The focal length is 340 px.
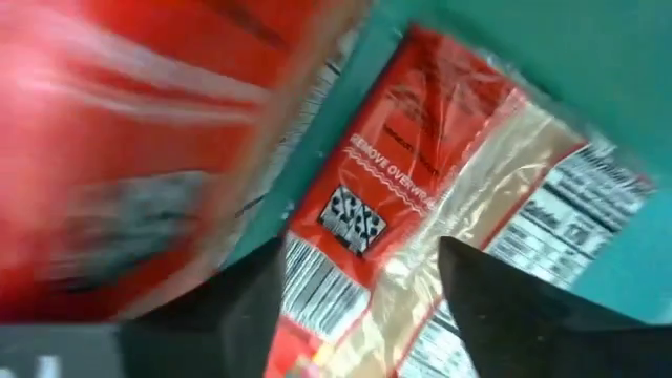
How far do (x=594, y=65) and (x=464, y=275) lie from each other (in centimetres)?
10.0

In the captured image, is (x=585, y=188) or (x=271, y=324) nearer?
(x=271, y=324)

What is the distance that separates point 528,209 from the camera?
136 millimetres

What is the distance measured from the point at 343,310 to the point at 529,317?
0.318 feet

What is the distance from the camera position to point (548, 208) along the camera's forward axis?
0.135m

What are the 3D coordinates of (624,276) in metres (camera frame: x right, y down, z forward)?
(0.118, 0.035, 0.137)

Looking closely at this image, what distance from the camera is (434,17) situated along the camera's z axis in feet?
0.421

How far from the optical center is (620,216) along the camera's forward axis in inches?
5.25

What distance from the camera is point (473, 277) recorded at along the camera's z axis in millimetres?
84

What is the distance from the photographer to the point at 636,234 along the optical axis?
0.134 m

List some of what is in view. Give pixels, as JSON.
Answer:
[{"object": "bag", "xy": [421, 210]}]

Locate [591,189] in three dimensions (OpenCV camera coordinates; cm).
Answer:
(10.1, 0.0, 13.3)

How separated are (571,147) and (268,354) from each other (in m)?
0.131

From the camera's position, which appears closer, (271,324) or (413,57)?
(271,324)

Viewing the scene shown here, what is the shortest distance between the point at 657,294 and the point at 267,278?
0.157 metres

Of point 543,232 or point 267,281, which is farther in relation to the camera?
point 543,232

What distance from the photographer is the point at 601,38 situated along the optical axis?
12.4 cm

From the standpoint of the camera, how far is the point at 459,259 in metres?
0.091
